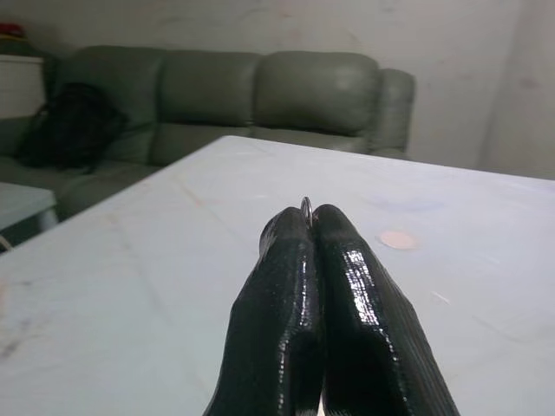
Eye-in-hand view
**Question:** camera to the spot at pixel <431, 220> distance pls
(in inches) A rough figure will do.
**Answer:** About 18 in.

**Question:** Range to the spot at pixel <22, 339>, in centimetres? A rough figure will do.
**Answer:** About 24 cm.

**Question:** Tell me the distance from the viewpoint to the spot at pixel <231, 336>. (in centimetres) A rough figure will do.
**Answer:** About 6 cm.

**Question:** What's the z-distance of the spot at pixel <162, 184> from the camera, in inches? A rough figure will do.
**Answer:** About 21 in.

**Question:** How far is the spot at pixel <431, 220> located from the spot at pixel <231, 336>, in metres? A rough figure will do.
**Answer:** About 0.46 m.

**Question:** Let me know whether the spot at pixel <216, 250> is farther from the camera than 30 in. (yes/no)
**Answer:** No.

